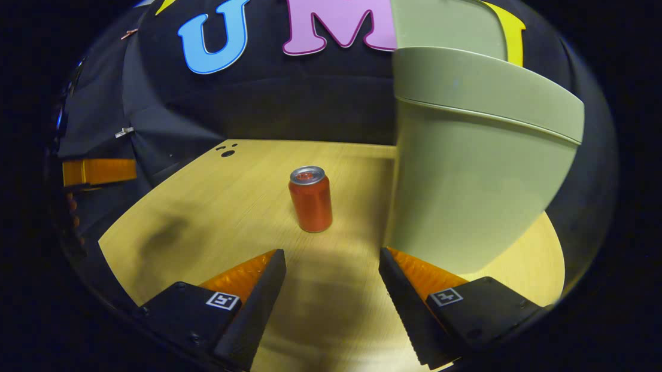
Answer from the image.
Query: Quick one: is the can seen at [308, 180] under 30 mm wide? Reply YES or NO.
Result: NO
